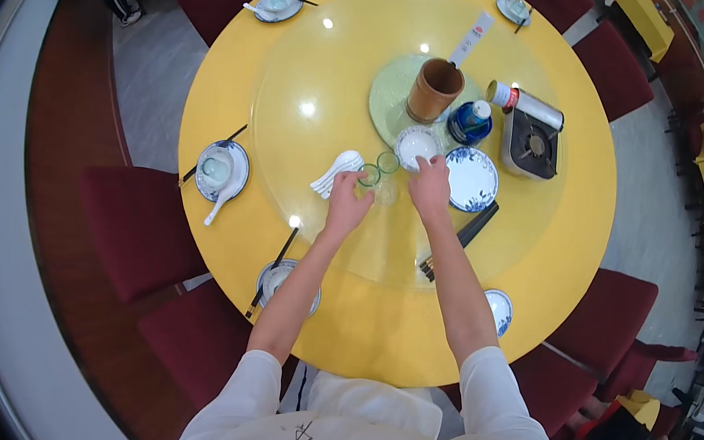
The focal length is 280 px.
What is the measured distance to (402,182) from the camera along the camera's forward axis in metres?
0.67

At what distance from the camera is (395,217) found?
66.6 cm

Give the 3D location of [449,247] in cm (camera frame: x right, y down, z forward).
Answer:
(16.0, 4.6, 43.1)

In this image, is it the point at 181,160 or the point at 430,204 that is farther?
the point at 181,160

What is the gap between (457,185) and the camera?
0.64 meters

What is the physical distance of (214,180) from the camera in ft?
2.08

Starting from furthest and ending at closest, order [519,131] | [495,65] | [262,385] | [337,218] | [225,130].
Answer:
1. [495,65]
2. [225,130]
3. [519,131]
4. [337,218]
5. [262,385]

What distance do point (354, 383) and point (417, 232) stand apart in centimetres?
40.8

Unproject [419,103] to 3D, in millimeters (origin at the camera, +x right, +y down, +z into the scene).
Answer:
(159, -278, 601)

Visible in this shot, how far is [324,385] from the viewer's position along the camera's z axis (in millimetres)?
591

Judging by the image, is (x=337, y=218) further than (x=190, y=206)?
No

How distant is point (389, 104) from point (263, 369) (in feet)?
2.05

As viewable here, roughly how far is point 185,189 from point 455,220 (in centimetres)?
72.2

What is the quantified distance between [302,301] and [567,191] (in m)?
0.81

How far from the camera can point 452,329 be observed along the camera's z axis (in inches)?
14.85

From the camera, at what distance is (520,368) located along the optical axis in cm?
66.8

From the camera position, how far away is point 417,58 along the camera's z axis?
0.65 meters

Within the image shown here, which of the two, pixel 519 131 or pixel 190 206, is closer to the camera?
pixel 519 131

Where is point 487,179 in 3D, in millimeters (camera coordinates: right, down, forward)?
(339, -100, 628)

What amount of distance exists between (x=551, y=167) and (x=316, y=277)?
2.048 ft

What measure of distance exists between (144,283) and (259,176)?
45.8 centimetres

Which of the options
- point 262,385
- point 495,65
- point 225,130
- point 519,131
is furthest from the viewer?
point 495,65

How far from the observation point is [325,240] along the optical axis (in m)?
0.47
